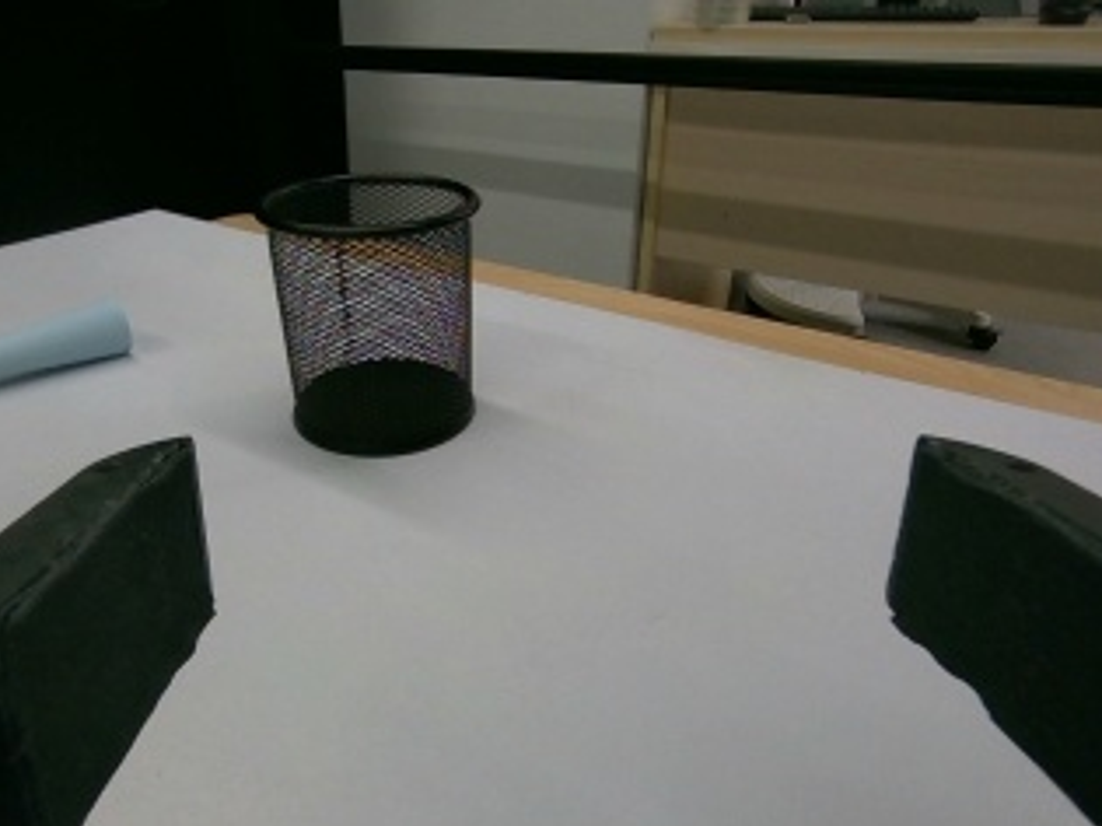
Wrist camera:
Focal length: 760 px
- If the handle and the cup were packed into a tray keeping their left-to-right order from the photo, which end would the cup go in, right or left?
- right
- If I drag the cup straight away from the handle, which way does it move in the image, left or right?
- right
